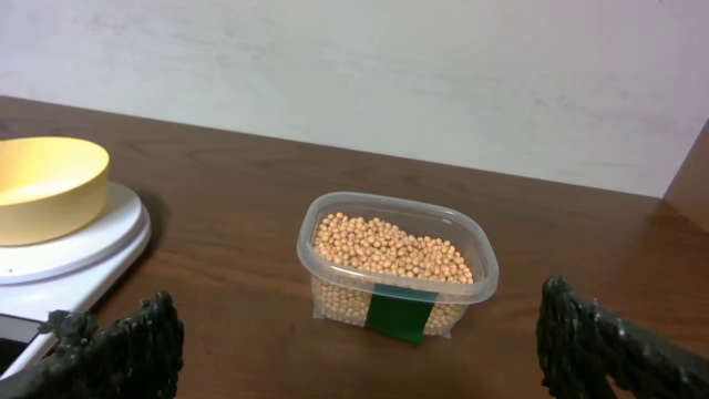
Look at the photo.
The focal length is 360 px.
[INFO] the green label seen at <400, 313> distance to camera: 27.3 cm
[INFO] required lateral move for the green label seen at <400, 313>: right
